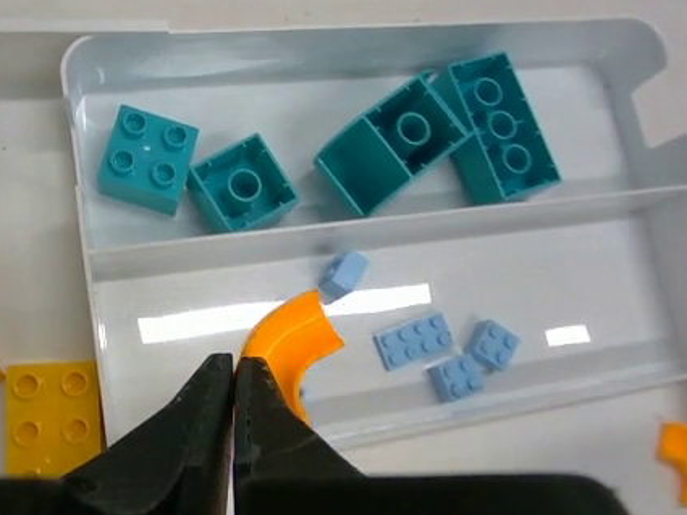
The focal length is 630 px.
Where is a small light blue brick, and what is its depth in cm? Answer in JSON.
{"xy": [490, 347], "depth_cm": 26.3}
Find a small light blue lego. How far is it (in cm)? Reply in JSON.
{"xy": [419, 339], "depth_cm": 26.5}
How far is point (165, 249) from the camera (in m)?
0.23
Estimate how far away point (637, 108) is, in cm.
30.1
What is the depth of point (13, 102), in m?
0.26
